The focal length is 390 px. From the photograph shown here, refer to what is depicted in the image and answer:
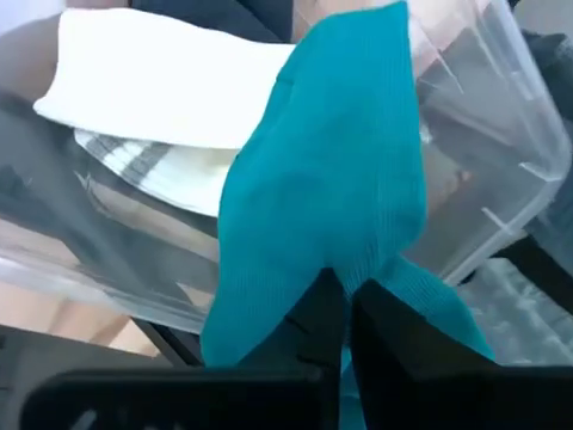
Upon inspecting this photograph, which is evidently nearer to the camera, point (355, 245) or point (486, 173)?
point (355, 245)

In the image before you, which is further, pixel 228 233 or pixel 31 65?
pixel 31 65

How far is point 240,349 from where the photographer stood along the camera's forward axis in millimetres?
114

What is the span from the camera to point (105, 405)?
1.44 inches

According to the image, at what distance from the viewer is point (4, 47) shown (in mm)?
228

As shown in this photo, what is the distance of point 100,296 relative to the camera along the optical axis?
171 millimetres

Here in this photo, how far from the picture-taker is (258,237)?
0.117 m

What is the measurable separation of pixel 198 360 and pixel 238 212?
11.2 centimetres

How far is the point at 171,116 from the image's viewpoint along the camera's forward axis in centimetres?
20.3

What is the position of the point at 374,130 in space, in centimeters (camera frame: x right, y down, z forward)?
(2.5, -2.4, 10.8)

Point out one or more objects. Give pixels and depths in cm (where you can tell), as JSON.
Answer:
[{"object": "teal sock", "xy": [328, 192], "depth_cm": 11.0}, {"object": "white sock", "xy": [162, 72]}]

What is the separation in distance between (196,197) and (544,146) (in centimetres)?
19.0

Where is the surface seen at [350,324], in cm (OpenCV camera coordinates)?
(1.5, 2.6, 9.1)

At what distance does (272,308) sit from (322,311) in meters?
0.037

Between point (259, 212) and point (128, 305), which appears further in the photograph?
point (128, 305)

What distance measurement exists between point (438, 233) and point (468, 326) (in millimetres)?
146

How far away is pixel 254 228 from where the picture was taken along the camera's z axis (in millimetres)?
117

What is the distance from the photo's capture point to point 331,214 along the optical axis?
0.358 feet
